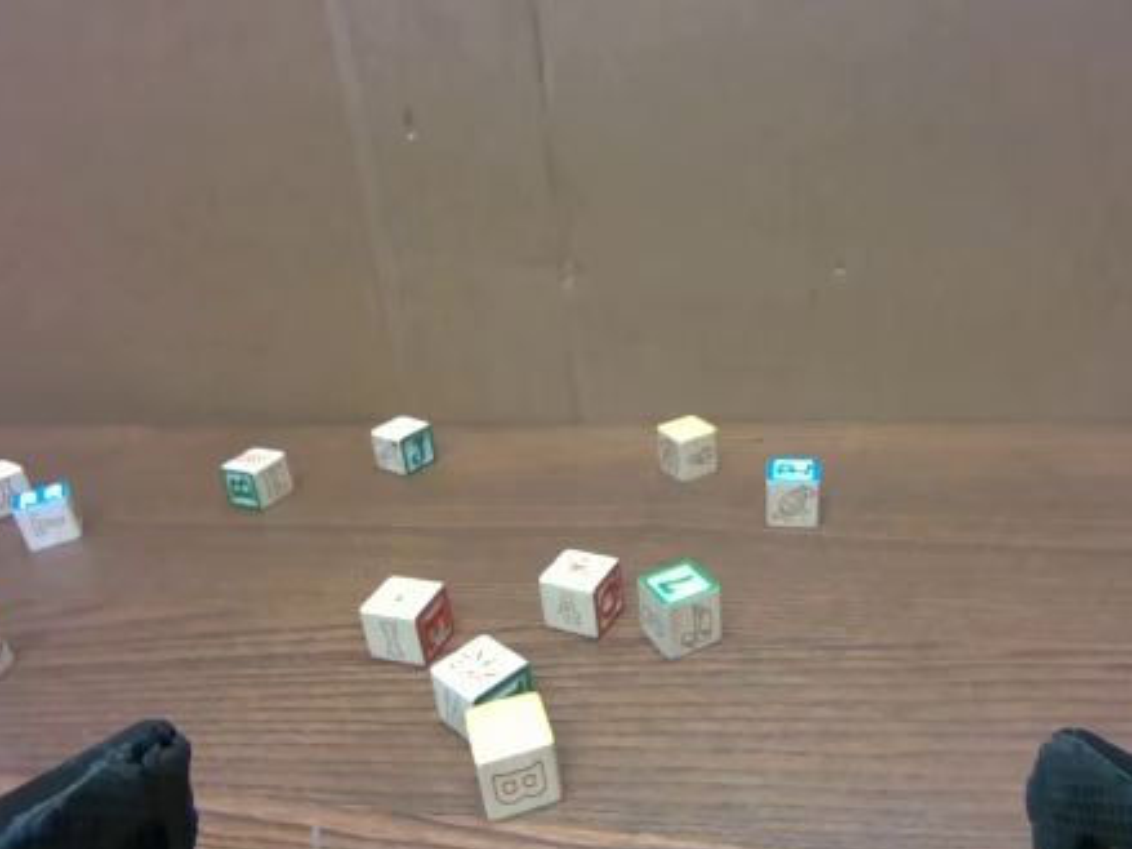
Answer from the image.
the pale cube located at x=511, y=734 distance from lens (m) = 0.313
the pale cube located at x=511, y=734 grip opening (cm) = 2.9
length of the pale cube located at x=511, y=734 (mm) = 42
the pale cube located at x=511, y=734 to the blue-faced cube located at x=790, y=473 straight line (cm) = 23.6
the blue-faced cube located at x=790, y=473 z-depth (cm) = 48.2
